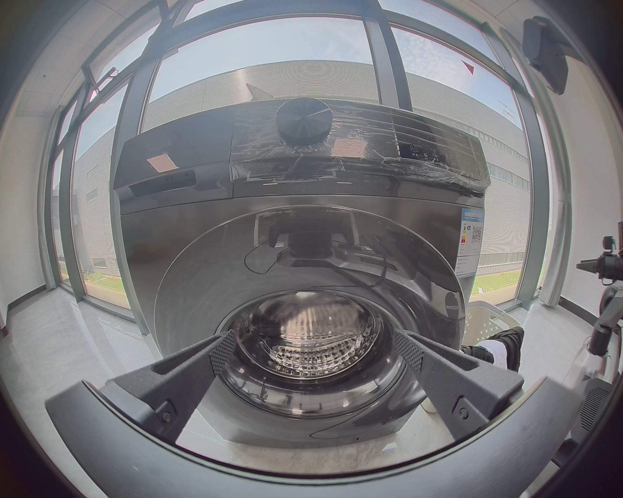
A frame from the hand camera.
Depth estimate for pixel (x=321, y=397), please. No need to be exact. Answer in a sentence. -> The camera is 28 centimetres from pixel (x=321, y=397).
Depth estimate for pixel (x=345, y=116), please. No need to be exact. Answer in a sentence. -> The camera is 18 centimetres from pixel (x=345, y=116).
Depth estimate for pixel (x=465, y=232), please. No need to be exact. Answer in a sentence. -> The camera is 22 centimetres from pixel (x=465, y=232).
Depth estimate for pixel (x=235, y=145), please. No need to be exact. Answer in a sentence. -> The camera is 18 centimetres from pixel (x=235, y=145).
Depth estimate for pixel (x=216, y=200), please. No need to be exact. Answer in a sentence. -> The camera is 19 centimetres from pixel (x=216, y=200).
Depth estimate for pixel (x=412, y=201), please. No need to be exact. Answer in a sentence. -> The camera is 20 centimetres from pixel (x=412, y=201).
From this vantage point, how far off is pixel (x=380, y=176)? No need to be exact. Tell me briefly. -> Around 19 centimetres.
